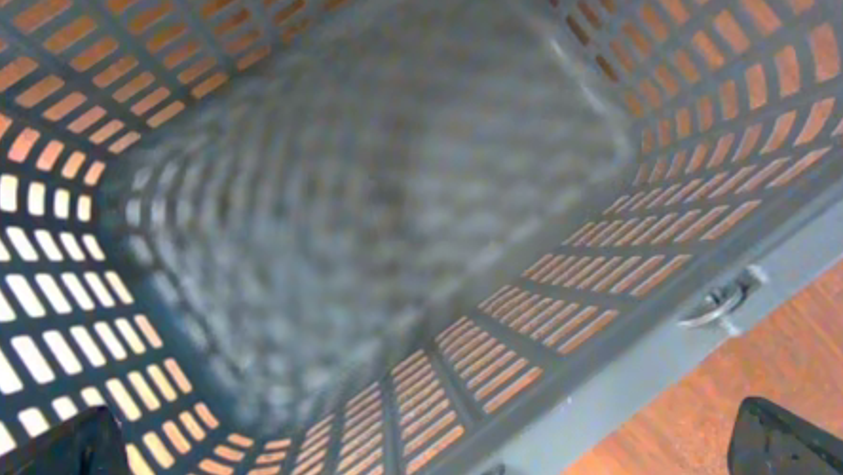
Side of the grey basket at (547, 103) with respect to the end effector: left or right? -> right
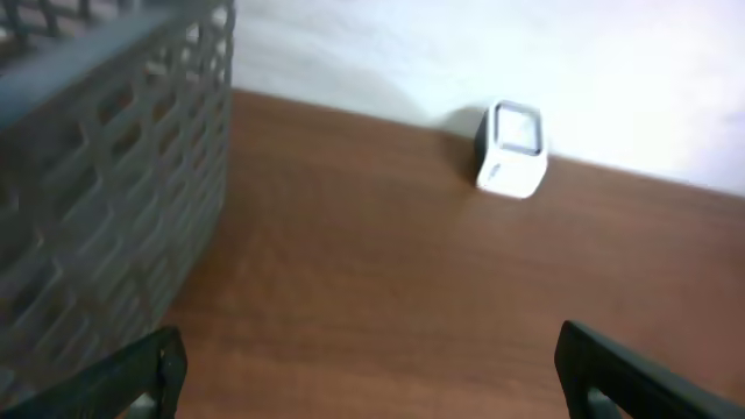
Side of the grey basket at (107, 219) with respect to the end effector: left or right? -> left
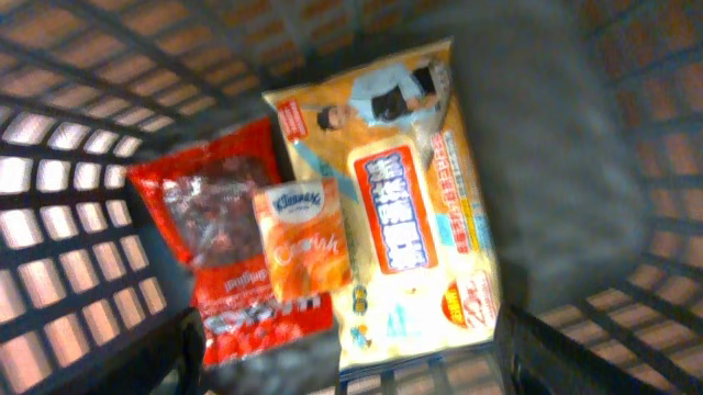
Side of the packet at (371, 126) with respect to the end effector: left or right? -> right
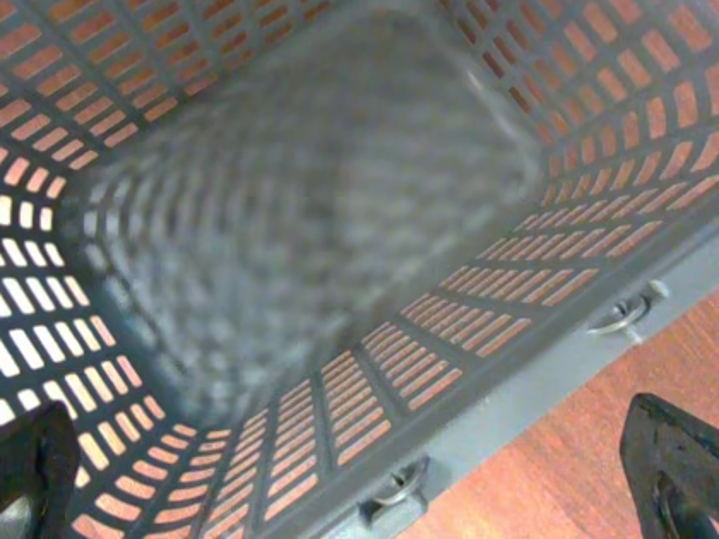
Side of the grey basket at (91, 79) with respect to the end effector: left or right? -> left
